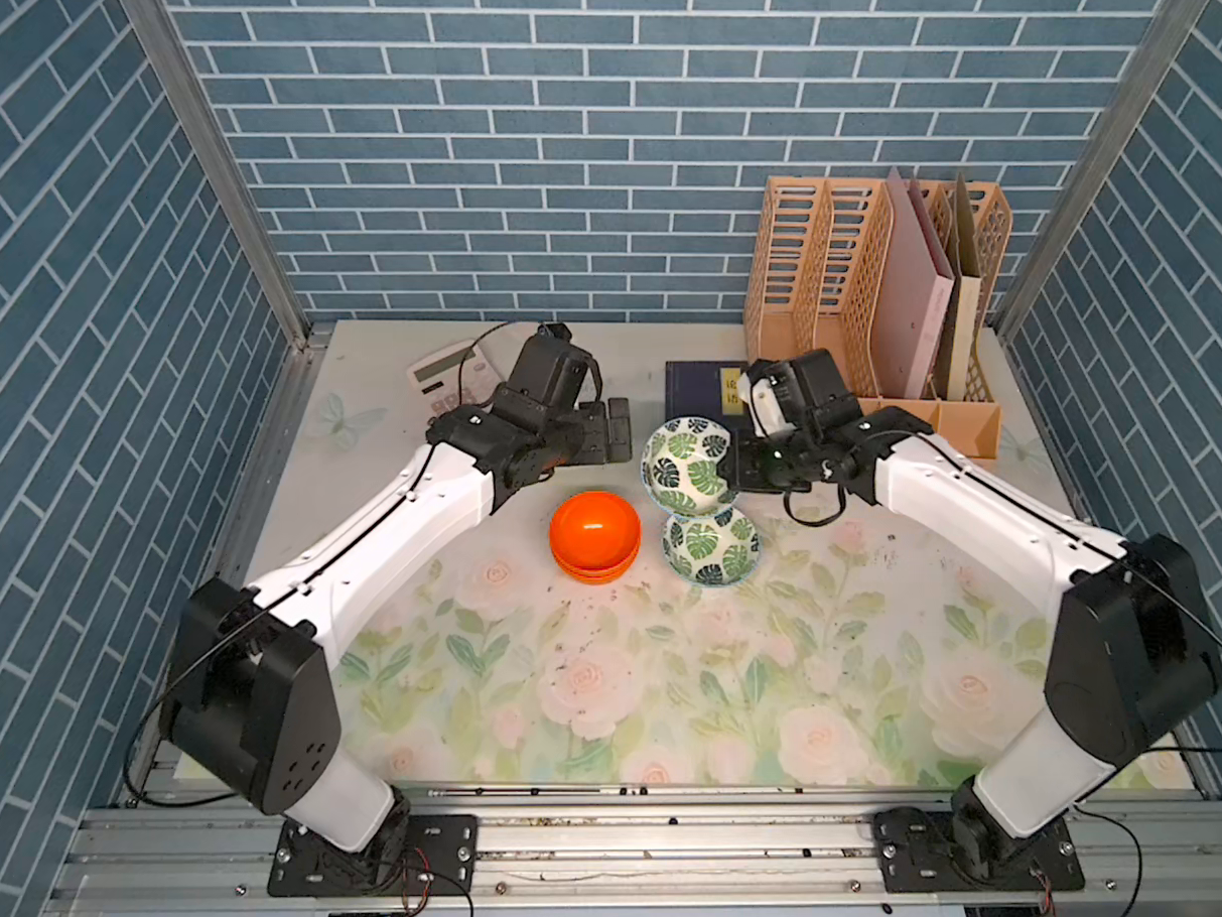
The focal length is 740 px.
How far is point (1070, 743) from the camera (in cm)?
50.3
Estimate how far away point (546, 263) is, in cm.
117.0
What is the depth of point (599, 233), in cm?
112.3
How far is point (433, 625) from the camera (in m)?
0.914
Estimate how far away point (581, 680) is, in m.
0.870
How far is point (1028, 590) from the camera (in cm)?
51.2
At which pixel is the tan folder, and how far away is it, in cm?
(963, 338), 94.8 cm
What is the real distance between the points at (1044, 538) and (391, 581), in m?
0.447
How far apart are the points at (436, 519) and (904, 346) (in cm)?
70.3
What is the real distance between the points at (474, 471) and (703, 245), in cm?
69.8
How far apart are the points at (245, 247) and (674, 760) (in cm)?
92.6
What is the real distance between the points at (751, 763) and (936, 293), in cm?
58.1
